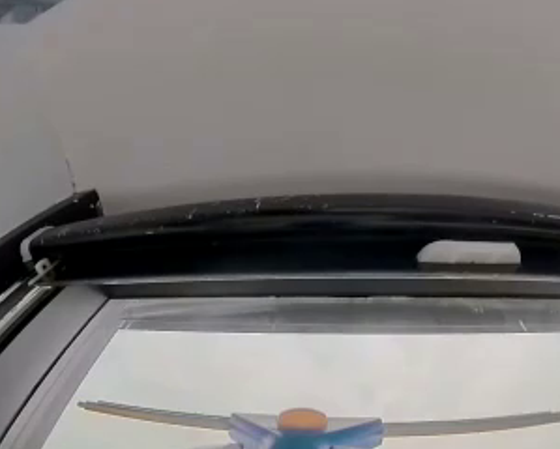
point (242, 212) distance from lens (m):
0.21
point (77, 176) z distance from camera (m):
0.37
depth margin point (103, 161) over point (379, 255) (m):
0.17
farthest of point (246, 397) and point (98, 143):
point (98, 143)
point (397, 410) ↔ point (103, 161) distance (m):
0.43
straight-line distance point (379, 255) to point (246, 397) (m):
0.14
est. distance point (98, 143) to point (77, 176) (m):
0.07
